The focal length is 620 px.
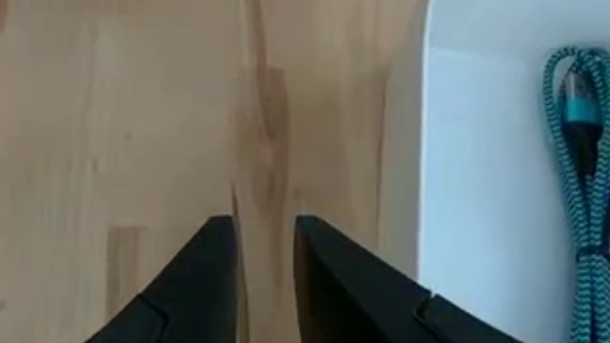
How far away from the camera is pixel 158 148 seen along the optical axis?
8.89 inches

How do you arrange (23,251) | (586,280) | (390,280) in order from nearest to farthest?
(390,280)
(23,251)
(586,280)

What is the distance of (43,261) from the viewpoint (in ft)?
0.664

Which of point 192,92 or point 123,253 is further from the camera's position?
point 192,92

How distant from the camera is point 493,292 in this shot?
226 mm

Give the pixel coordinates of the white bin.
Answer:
(451,91)

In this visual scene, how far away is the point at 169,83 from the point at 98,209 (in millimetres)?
57

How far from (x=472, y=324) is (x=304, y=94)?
7.15 inches

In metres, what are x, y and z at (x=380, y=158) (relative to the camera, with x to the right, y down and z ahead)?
(0.028, -0.005, 0.242)

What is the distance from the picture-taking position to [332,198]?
0.232 m

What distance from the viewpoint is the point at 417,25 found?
212 millimetres

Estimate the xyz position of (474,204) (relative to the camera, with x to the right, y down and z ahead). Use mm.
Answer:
(60, 11, 238)

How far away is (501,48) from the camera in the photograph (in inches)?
10.16

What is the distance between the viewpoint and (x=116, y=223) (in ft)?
0.697

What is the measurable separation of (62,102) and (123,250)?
2.46 inches

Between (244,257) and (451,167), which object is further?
(451,167)

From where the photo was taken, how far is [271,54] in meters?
0.250

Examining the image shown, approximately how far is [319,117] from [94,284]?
0.103m
